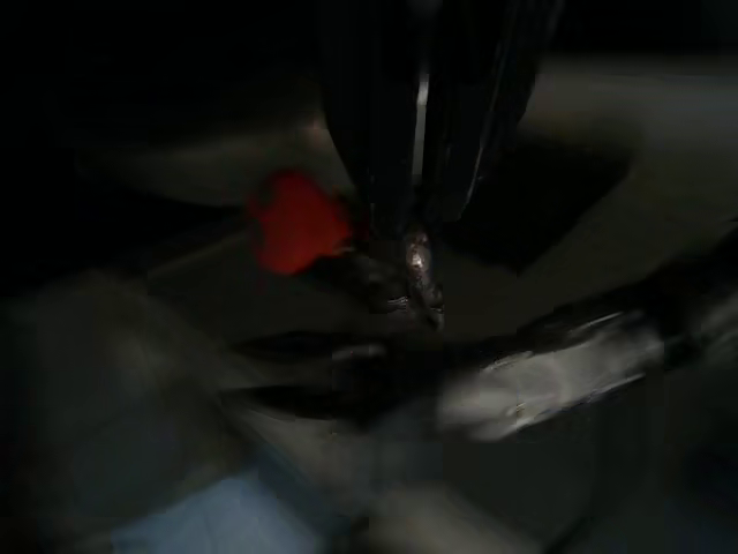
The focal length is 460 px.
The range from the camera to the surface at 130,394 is 923 mm.
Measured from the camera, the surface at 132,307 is 893 mm away.
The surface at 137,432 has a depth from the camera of 953 mm.
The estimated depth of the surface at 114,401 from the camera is 905 mm.
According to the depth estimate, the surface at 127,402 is 923 mm from the camera.
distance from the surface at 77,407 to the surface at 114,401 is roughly 63 mm
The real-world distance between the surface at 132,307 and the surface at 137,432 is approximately 272 mm.
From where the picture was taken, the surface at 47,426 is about 843 mm away.
